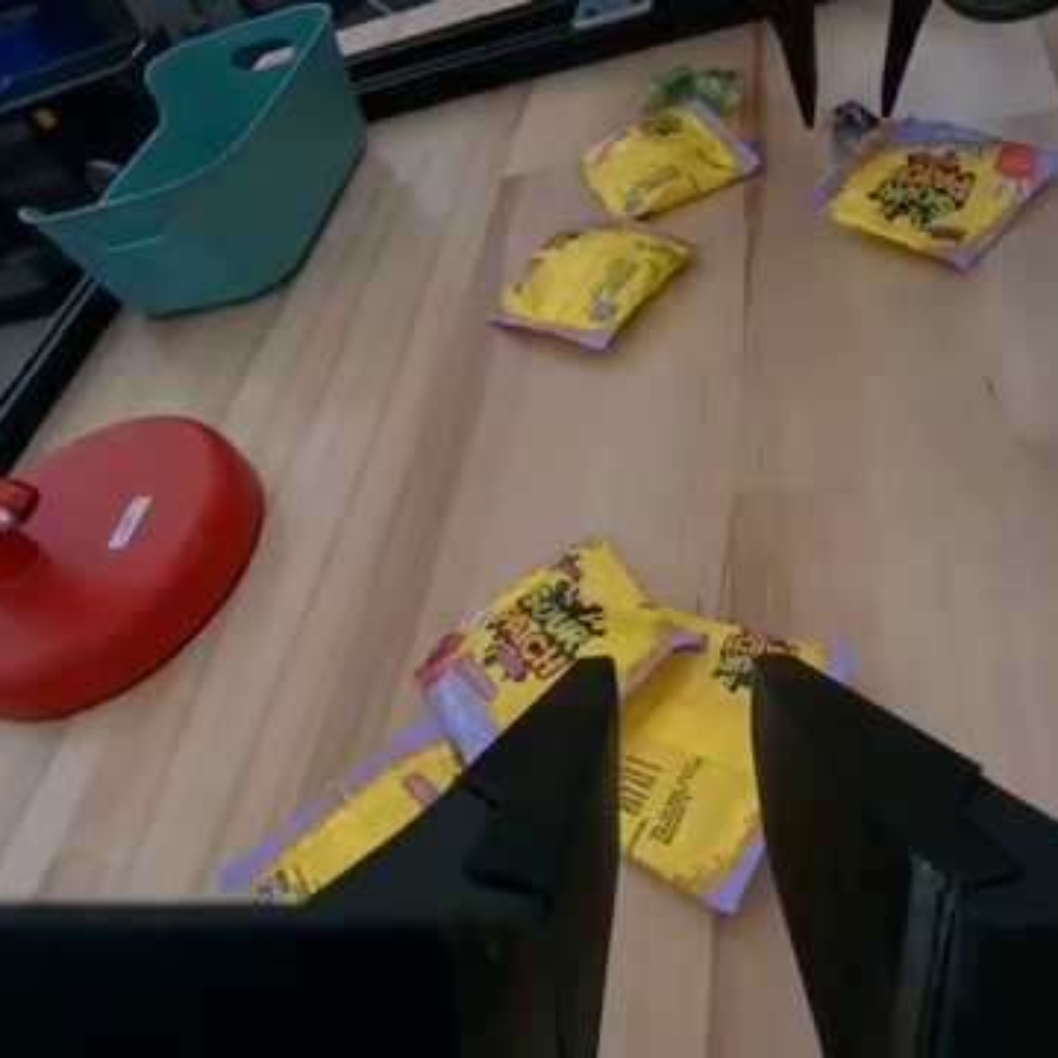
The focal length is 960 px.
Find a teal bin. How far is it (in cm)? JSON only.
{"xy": [198, 233], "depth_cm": 49.5}
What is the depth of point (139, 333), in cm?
55.2
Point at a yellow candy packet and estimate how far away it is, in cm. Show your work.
Pixel: (674, 157)
Edges: (592, 189), (734, 132)
Span in the image = √((734 - 592)² + (189 - 132)²) = 153 px
Real span ≈ 7.6 cm
Distance = focal length · real span / span in the image = 960 · 7.6 / 153 = 47.7 cm
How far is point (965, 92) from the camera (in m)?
0.445
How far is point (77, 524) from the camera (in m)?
0.396
